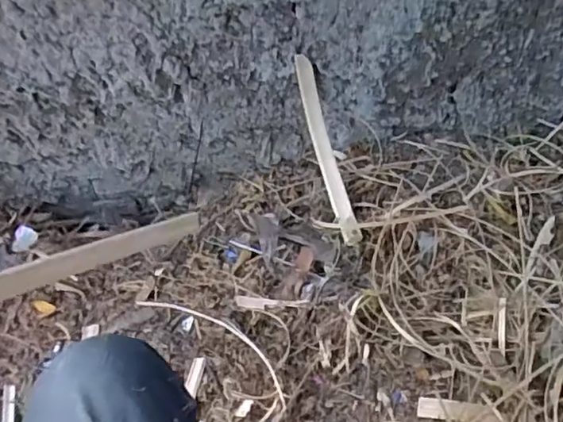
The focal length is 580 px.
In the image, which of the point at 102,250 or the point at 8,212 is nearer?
the point at 102,250

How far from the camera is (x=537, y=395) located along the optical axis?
794 mm

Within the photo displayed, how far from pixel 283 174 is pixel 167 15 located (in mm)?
357

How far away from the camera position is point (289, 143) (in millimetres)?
1102

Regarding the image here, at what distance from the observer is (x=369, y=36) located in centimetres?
91.6

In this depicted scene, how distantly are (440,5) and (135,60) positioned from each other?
19.03 inches

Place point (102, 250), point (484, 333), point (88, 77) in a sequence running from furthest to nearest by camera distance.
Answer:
point (88, 77) → point (484, 333) → point (102, 250)

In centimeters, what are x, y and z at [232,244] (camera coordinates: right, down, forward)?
(-8.8, 6.1, 105.5)

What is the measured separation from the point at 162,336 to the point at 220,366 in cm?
11.7

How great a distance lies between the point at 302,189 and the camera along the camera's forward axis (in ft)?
3.487

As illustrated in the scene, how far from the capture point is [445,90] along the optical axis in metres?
1.017

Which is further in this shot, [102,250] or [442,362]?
[442,362]

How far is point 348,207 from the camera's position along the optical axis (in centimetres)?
97.8

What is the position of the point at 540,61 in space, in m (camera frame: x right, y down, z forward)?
(0.445, -0.257, 0.981)

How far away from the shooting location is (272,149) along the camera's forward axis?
1104 millimetres

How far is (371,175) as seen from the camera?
1.039 meters

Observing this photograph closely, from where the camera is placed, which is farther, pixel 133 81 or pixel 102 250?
pixel 133 81

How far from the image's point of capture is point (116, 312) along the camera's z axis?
39.06 inches

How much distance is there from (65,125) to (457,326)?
735 mm

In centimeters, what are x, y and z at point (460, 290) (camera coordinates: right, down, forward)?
(28.2, 12.6, 90.5)

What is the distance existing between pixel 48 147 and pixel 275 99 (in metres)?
0.420

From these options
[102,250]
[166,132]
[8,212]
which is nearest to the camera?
[102,250]

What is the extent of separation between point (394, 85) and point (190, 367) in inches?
22.68
